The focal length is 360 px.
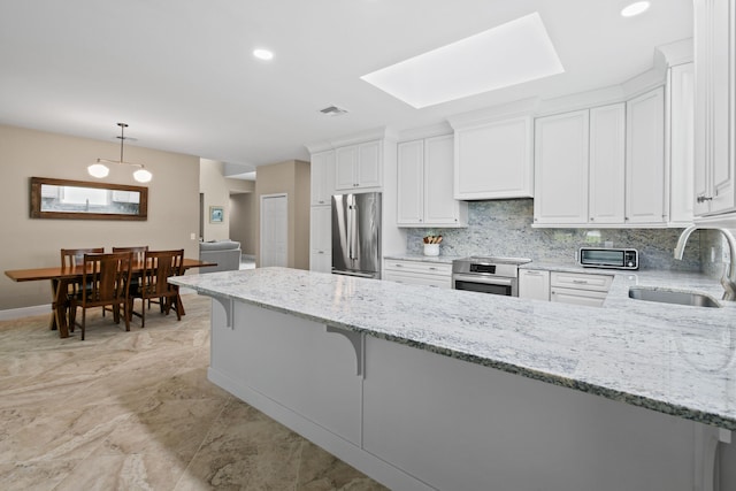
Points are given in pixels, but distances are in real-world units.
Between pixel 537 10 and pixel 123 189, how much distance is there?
618cm

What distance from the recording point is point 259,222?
7340 mm

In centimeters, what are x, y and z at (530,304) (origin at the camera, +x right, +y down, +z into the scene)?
(72, 26, 157)

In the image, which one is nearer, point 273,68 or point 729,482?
point 729,482

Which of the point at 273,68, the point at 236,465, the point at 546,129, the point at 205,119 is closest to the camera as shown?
the point at 236,465

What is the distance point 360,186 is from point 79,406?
362 centimetres

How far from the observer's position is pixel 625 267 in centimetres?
320

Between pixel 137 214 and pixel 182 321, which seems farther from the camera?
pixel 137 214

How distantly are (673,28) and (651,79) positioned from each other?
68cm

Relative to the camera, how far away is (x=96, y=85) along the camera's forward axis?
3.33 meters

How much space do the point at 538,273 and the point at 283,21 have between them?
294cm

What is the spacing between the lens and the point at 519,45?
289cm

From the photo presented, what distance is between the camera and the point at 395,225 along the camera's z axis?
4.80 metres

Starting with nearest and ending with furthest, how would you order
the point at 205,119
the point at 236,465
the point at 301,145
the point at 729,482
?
the point at 729,482 < the point at 236,465 < the point at 205,119 < the point at 301,145

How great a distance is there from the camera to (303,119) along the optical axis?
428 cm

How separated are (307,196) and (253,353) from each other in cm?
497

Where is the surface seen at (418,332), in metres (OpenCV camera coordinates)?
(0.16, 0.28, 1.15)

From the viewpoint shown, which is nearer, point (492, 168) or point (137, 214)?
point (492, 168)

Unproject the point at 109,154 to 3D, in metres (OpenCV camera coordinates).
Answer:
(-4.08, -1.44, 5.62)

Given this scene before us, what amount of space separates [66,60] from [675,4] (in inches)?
168

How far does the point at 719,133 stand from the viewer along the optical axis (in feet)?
3.25

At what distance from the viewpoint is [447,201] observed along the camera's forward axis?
14.3 feet

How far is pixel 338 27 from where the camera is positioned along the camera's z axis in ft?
7.79
